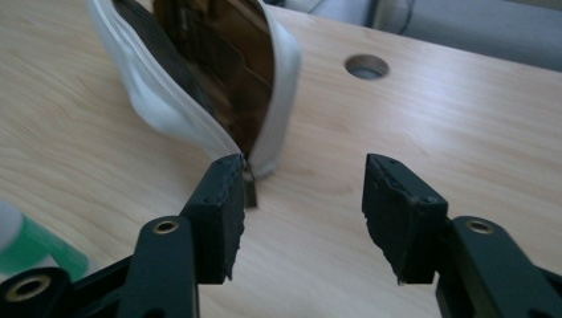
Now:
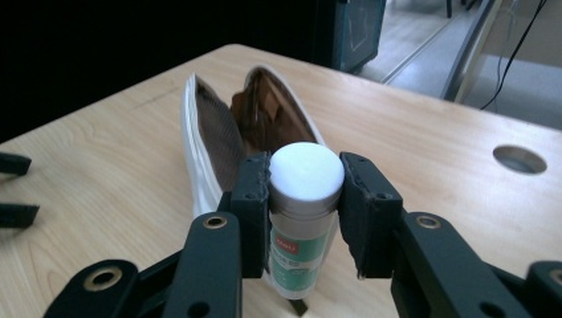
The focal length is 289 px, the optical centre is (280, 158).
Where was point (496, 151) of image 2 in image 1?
[350, 62]
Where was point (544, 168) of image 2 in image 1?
[387, 74]
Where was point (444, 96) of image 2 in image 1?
[363, 27]
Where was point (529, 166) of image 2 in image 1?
[377, 73]
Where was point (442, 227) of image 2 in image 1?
on the gripper
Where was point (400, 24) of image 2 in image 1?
out of view
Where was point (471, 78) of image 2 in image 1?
[387, 8]
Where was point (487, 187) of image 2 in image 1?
[330, 96]
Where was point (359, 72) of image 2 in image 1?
[283, 4]
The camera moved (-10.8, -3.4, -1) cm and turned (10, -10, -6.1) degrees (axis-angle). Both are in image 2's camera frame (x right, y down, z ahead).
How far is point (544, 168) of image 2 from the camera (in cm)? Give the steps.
Same point in image 1: (387, 74)
Lens distortion: small
Corrected for the turn = (387, 74) rotated by (-10, 10, 6.1) degrees = (451, 137)
Parallax in x = 451 - 544 = -93 px
Pixels from centre = 451 - 280 = 171 px
Depth = (focal length * move right - pixels from centre * move ahead) / parallax = (289 * (-10.8) - 171 * (-1)) / (-93) = (-3121.2 - (-171)) / (-93) = -2950.2 / (-93) = 31.7 cm
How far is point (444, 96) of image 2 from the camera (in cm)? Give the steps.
Same point in image 1: (363, 27)
Lens distortion: small
Corrected for the turn = (363, 27) rotated by (-10, 10, 6.1) degrees = (425, 89)
Parallax in x = 425 - 444 = -19 px
Pixels from centre = 425 - 280 = 145 px
Depth = (focal length * move right - pixels from centre * move ahead) / parallax = (289 * (-10.8) - 145 * (-1)) / (-19) = (-3121.2 - (-145)) / (-19) = -2976.2 / (-19) = 156.6 cm
